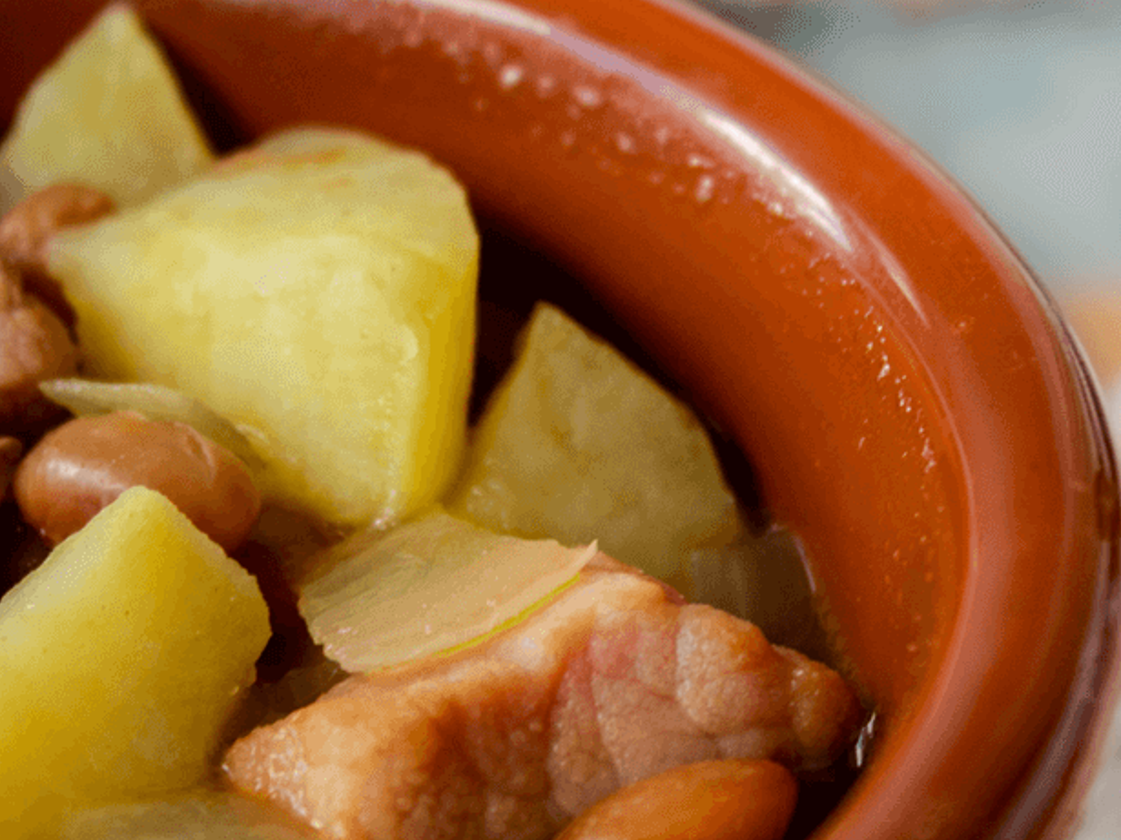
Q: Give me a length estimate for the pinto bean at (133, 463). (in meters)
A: About 0.014 m
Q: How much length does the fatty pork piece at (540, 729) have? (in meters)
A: About 0.035 m
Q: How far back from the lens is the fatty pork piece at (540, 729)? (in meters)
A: About 0.144 m
